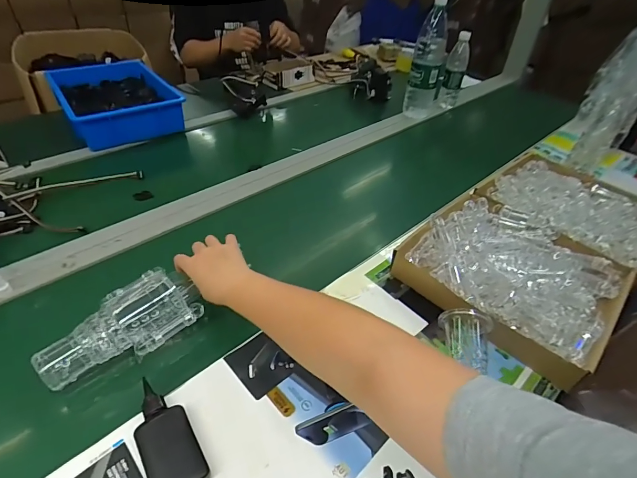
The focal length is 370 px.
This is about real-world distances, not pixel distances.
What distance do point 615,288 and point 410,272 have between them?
0.321 metres

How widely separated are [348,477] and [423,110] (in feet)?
3.799

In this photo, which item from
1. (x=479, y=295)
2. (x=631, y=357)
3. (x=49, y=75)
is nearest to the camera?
(x=479, y=295)

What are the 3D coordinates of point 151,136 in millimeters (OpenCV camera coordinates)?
(-448, -276, 983)

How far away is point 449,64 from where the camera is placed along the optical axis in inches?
49.75

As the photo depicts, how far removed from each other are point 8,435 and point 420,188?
46.89 inches

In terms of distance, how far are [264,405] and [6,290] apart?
45.1 centimetres

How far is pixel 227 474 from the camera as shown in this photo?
39.8 cm

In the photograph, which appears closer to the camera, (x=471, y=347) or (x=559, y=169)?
(x=471, y=347)

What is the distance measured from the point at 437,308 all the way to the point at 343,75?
3.850ft

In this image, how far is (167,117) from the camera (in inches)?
39.24

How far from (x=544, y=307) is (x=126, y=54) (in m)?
1.695

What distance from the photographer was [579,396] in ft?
2.474

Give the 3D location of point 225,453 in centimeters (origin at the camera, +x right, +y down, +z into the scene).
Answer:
(-10.6, 24.2, 41.4)

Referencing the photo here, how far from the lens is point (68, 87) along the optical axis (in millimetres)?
1129

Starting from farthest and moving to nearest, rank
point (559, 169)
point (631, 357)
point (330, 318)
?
point (559, 169), point (631, 357), point (330, 318)

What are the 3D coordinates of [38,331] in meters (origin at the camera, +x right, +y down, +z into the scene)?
(-0.432, 0.142, 0.566)

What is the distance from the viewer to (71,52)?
1409mm

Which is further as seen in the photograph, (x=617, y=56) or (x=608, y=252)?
(x=617, y=56)

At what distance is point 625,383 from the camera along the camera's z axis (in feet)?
2.586

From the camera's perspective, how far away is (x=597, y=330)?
504 mm

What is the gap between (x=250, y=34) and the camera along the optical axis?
138.8 centimetres

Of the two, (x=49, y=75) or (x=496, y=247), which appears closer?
(x=496, y=247)
